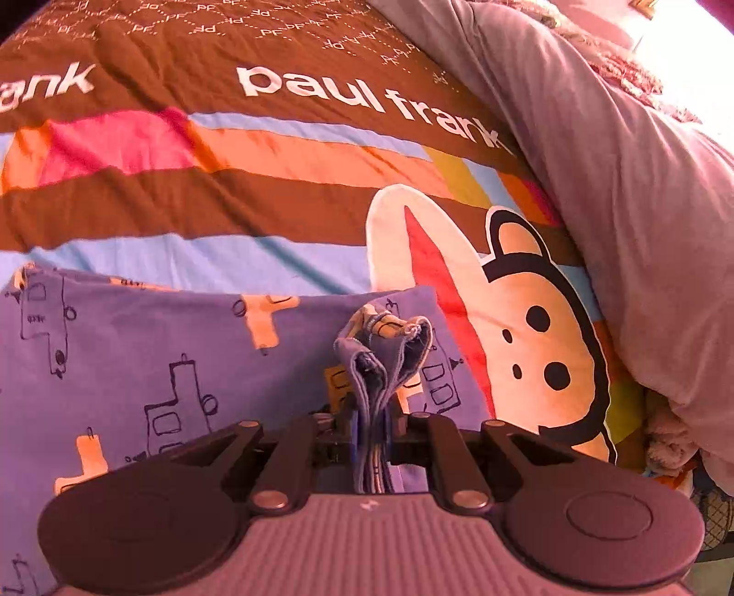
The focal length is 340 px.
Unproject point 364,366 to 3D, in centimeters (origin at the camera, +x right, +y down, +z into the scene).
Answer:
(-0.4, 1.9, 13.4)

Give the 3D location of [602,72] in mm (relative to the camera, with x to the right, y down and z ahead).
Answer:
(368, -397, 350)

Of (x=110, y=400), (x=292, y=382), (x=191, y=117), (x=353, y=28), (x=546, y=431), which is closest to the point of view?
(x=110, y=400)

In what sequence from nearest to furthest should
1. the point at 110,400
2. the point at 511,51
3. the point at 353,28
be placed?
1. the point at 110,400
2. the point at 511,51
3. the point at 353,28

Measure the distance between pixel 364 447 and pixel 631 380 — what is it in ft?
1.518

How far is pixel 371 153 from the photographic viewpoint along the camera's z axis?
0.317 metres

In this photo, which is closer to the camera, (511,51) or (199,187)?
(199,187)

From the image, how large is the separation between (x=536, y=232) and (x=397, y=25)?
0.549 m

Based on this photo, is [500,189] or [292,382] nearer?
[292,382]

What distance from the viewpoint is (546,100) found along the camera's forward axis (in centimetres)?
38.2

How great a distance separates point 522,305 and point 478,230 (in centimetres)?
9.1

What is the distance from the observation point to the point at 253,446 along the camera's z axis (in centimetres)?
8.4

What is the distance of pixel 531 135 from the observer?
16.90 inches

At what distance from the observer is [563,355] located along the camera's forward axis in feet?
1.105

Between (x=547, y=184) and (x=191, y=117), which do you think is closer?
(x=191, y=117)

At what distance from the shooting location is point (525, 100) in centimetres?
41.3

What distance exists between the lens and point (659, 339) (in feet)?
0.973

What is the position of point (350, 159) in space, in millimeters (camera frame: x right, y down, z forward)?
(-23, -150, 299)

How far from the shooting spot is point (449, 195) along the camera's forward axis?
1.131 ft

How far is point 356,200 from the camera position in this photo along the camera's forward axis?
28.2 cm

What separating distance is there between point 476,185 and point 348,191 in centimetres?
18.3

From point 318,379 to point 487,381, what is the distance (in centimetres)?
14.9

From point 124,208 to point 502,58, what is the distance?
57.6cm
